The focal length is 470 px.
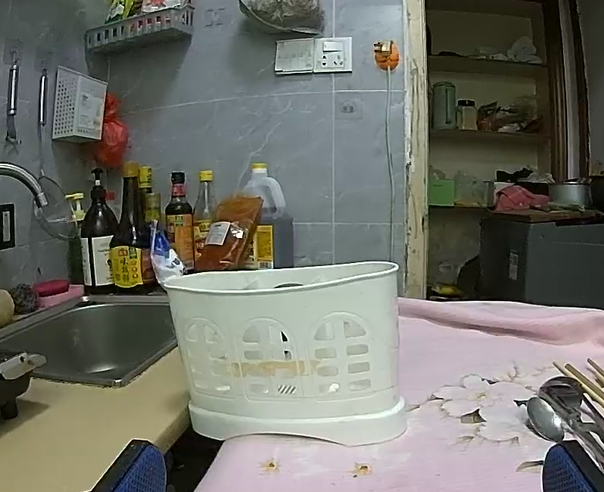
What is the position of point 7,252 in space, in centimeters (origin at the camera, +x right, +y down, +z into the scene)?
(-57.5, -0.8, 77.4)

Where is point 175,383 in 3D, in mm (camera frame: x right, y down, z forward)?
(-130, 134, 441)

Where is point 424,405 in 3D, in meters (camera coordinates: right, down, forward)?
(0.107, 0.139, 0.380)

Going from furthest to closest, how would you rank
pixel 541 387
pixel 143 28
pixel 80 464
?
pixel 143 28 > pixel 541 387 > pixel 80 464

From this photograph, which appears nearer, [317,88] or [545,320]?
[545,320]

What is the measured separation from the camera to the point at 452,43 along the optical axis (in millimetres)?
2180

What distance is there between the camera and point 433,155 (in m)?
2.247

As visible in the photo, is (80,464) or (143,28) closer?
(80,464)

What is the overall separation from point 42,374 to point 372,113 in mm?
818

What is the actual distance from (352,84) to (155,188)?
520 mm

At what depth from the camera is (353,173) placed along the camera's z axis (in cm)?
100.8

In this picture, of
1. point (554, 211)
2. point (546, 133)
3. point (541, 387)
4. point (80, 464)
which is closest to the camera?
point (80, 464)

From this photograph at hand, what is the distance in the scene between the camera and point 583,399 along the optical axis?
0.350 m

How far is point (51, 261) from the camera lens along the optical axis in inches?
35.55

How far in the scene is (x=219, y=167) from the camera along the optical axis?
1.059m

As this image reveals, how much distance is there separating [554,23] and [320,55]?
169.6 cm

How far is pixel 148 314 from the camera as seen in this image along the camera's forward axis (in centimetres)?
82.8

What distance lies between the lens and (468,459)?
280 mm

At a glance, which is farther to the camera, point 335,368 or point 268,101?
point 268,101

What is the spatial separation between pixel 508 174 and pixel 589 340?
1805mm

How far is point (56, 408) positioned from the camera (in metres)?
0.373

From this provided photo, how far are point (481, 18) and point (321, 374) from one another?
2.422m

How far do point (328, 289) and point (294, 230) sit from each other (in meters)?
0.732
